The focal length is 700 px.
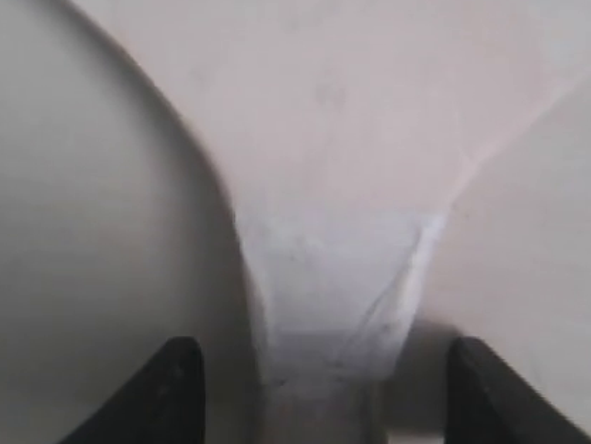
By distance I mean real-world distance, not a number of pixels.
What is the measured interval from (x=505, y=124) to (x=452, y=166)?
10mm

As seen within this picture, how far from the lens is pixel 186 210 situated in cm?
12.0

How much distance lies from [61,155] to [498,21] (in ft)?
0.245

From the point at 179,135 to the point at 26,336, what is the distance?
46 mm

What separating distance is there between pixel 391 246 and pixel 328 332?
1.8 centimetres

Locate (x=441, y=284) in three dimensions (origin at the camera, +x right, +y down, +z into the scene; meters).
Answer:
(0.025, 0.011, 0.119)

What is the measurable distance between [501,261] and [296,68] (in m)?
0.047

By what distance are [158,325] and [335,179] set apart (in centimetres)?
4.2

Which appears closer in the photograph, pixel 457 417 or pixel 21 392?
pixel 457 417

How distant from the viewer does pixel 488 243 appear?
0.117m

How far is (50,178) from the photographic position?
4.79 inches

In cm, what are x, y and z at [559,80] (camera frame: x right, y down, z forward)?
(4.1, -2.2, 10.7)

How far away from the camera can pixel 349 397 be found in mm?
119

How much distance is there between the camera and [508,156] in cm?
11.3

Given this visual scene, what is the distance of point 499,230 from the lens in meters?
0.116

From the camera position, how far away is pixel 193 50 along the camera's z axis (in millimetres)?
109

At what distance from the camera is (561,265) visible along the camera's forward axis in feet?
0.382

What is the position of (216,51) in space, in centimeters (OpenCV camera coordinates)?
(-1.2, -2.7, 10.9)

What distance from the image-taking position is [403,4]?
106 mm
